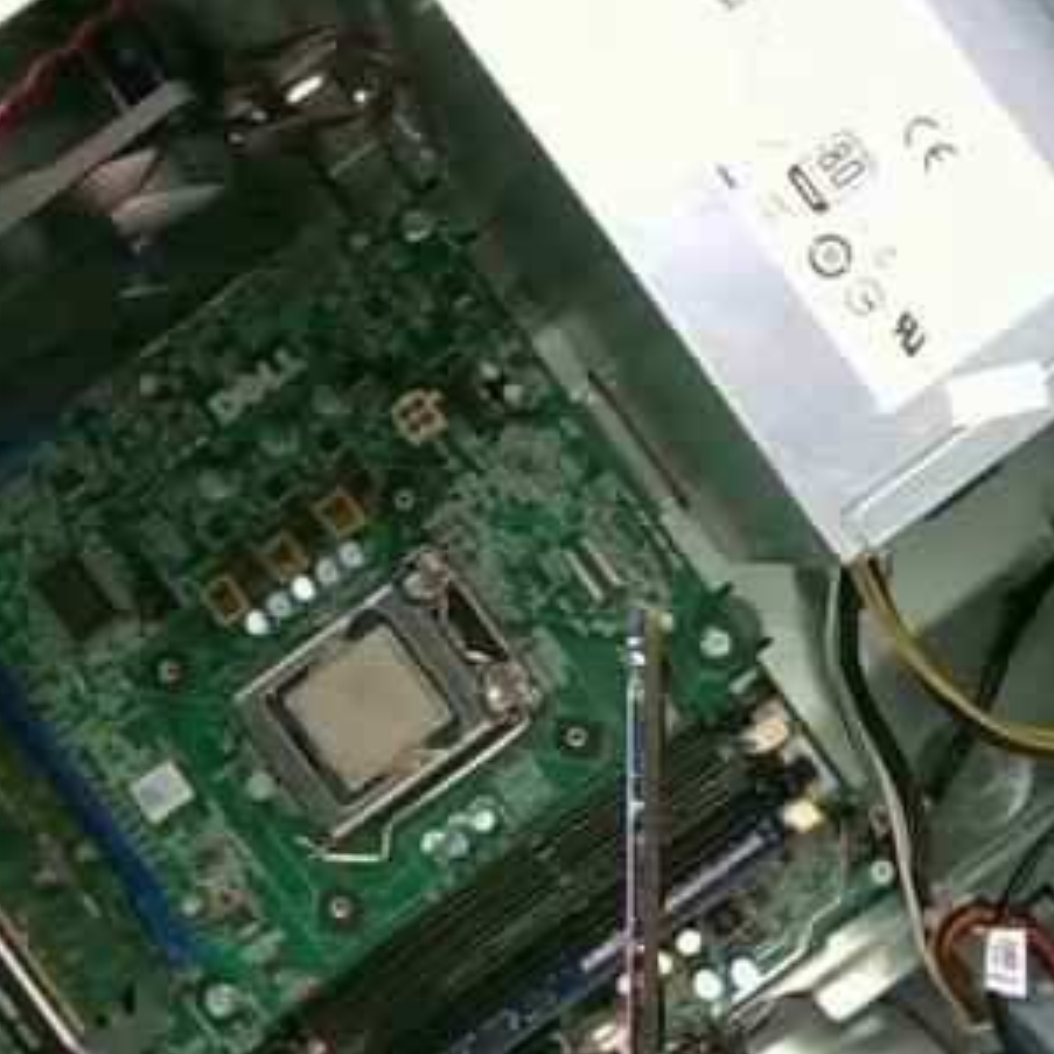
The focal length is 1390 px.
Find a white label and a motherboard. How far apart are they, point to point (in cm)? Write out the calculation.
White label: at (884, 176), depth ≈ 21.4 cm
Motherboard: at (166, 761), depth ≈ 35.6 cm
Difference across the image ≈ 18.6 cm
Depth difference = 35.6 − 21.4 = 14.2 cm
Straight-line distance = √(difference across the image² + depth difference²) = √(18.6² + 14.2²) = 23.4 cm
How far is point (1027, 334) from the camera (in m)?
0.214
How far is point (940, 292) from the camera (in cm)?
21.4
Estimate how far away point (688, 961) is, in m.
0.348
